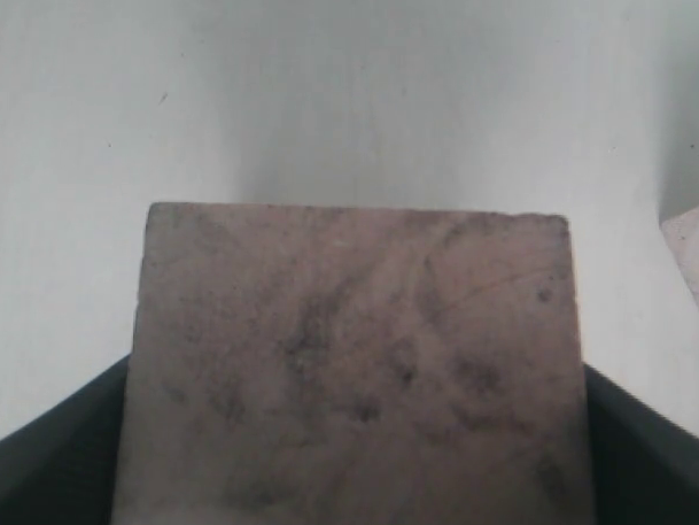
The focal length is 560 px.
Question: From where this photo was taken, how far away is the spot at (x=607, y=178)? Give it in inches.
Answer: Its depth is about 7.9 inches.

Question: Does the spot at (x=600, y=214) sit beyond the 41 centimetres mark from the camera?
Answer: no

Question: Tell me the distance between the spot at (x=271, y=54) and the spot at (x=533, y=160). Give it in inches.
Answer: I get 3.9 inches.

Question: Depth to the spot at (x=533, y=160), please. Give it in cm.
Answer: About 19.8 centimetres from the camera.

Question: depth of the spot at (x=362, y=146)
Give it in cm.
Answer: Somewhere near 19.3 centimetres.

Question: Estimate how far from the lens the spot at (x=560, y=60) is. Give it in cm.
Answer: Close to 20.8 centimetres.

